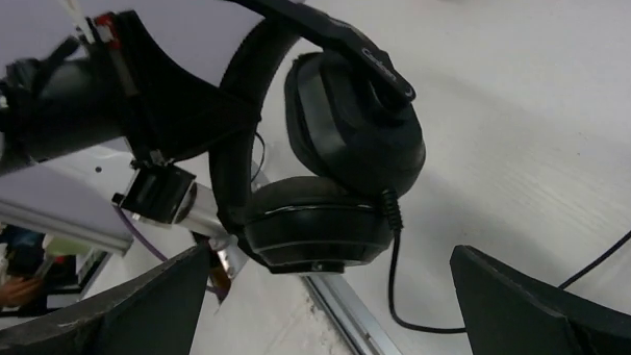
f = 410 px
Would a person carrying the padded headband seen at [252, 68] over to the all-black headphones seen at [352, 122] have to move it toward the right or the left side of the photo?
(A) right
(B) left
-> A
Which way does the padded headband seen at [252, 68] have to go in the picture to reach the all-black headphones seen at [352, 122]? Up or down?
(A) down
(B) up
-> A
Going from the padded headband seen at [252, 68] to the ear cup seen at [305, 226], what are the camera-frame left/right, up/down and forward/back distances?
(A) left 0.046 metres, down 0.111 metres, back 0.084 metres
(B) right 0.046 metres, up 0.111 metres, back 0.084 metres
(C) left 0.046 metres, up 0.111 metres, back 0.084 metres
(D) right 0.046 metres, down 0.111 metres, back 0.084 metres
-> D
